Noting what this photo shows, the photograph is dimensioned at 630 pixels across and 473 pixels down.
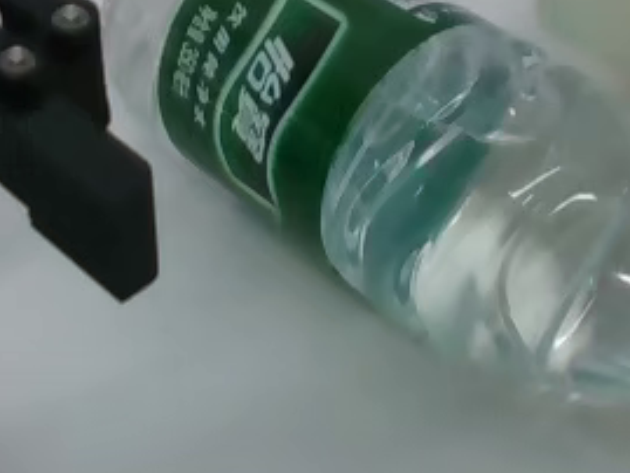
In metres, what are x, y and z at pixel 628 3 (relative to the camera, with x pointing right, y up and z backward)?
(0.067, 0.049, -0.305)

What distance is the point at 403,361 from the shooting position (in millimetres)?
300

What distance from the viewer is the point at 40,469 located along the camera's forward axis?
293mm

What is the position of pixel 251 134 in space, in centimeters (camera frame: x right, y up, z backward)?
(-1.3, 2.0, -29.0)

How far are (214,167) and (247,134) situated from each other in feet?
0.07

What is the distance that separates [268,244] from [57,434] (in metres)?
0.07

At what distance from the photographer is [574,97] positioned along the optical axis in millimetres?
266

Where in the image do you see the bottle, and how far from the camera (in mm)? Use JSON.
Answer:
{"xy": [441, 179], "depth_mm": 263}

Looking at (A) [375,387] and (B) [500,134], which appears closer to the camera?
(B) [500,134]

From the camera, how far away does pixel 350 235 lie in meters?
0.28

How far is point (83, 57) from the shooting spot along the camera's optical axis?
205 mm

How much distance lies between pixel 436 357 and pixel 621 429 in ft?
0.14

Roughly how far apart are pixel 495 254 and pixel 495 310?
0.01m

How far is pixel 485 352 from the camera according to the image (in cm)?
26.9

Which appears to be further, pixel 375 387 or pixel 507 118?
pixel 375 387

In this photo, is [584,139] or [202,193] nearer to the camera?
[584,139]

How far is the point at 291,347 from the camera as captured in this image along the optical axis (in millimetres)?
307

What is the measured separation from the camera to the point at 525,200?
0.839ft
